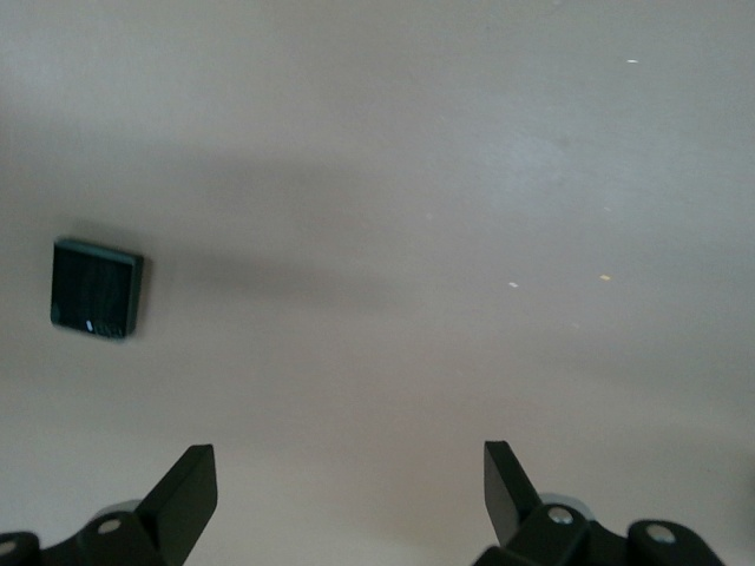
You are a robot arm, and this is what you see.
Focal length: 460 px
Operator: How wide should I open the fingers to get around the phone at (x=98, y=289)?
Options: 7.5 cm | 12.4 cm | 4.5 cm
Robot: 7.5 cm
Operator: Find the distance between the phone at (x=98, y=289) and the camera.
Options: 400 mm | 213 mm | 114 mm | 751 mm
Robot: 400 mm
